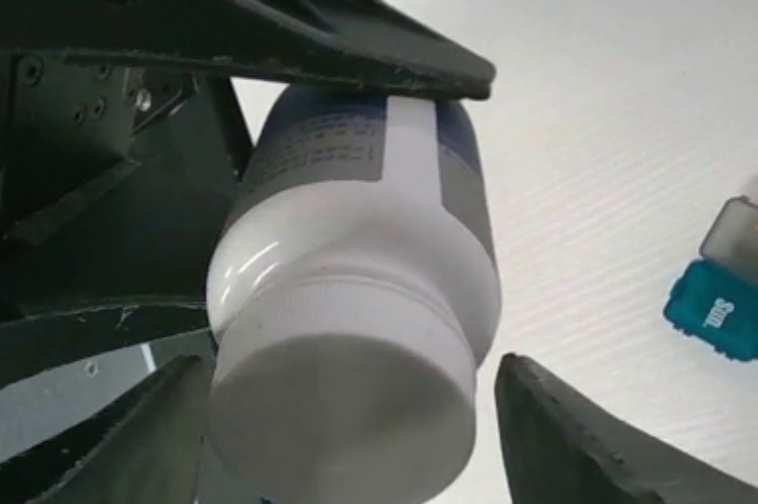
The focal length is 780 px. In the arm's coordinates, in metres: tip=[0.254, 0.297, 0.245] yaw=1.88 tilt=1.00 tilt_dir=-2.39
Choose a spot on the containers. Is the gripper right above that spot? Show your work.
Containers: pixel (723, 306)
Going straight down, the gripper lands at: (652, 308)
Gap right in the image ≈ 0.031 m
Gap up in the image ≈ 0.003 m
Image right, in the arm's axes = (cos(yaw), sin(yaw)) = (cos(1.88), sin(1.88)) = (-0.304, 0.953)
Image up, in the arm's axes = (-sin(yaw), cos(yaw)) = (-0.953, -0.304)
Move = gap right · image right + gap up · image up = 0.031 · (-0.304, 0.953) + 0.003 · (-0.953, -0.304) = (-0.012, 0.029) m
Target = tip + move = (0.254, 0.297) + (-0.012, 0.029) = (0.242, 0.326) m
Distance to move = √((-0.012)² + 0.029²) = 0.031 m
Lined up (within 0.02 m)? 0.031 ≥ 0.02, so no
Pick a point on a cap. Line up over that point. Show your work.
Cap: pixel (346, 407)
Going straight down, the gripper lands at: (652, 308)
Gap right in the image ≈ 0.022 m, ignoring height (the point only appears left of the landing spot because of the viewpoint)
Gap up in the image ≈ 0.000 m
Image right, in the arm's axes = (cos(yaw), sin(yaw)) = (cos(1.88), sin(1.88)) = (-0.304, 0.953)
Image up, in the arm's axes = (-sin(yaw), cos(yaw)) = (-0.953, -0.304)
Move = gap right · image right + gap up · image up = 0.022 · (-0.304, 0.953) + 0.000 · (-0.953, -0.304) = (-0.007, 0.021) m
Target = tip + move = (0.254, 0.297) + (-0.007, 0.021) = (0.247, 0.318) m
Distance to move = √((-0.007)² + 0.021²) = 0.022 m
Lined up before moving (within 0.02 m)? 0.022 ≥ 0.02, so no
